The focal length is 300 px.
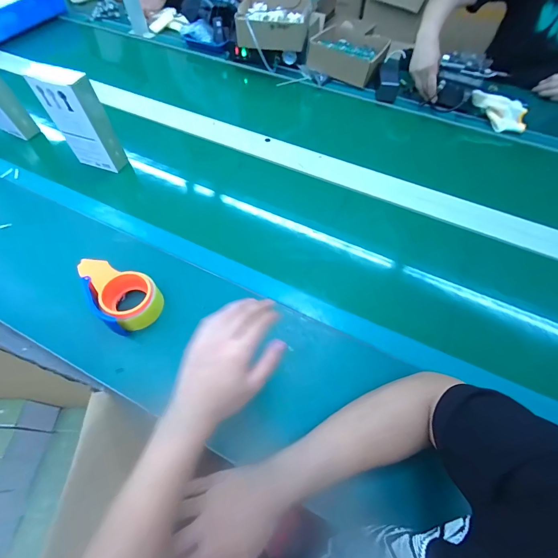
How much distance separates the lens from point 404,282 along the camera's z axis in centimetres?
142.1

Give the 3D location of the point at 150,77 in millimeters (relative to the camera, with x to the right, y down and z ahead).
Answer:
(-507, -793, 1184)

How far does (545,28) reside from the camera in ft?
2.433

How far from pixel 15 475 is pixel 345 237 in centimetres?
141.9

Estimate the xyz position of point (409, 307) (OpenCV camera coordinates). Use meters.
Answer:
(0.633, 0.137, 1.457)

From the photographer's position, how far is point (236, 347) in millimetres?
337

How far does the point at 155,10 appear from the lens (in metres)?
1.016

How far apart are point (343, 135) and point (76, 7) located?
1106 mm

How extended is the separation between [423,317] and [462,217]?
2.512 feet

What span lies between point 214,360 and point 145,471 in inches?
4.72

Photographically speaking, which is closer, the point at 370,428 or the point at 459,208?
the point at 370,428

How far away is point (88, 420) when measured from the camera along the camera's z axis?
18.60 inches

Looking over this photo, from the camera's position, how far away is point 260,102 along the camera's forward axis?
1074 mm

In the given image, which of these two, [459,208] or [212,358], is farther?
[459,208]

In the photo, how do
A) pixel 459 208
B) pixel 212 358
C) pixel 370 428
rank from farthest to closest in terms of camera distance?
pixel 459 208 → pixel 370 428 → pixel 212 358

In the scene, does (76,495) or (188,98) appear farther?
(188,98)

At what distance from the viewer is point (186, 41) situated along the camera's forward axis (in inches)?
38.93

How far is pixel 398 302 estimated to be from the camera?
4.920 ft

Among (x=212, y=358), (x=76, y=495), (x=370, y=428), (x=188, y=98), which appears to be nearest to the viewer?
(x=212, y=358)

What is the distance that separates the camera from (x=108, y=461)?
0.470 m

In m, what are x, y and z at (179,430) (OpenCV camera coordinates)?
(-0.104, 0.159, 0.314)

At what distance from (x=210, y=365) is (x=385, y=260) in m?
1.297

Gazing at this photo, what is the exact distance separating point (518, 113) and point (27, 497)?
1.365 meters
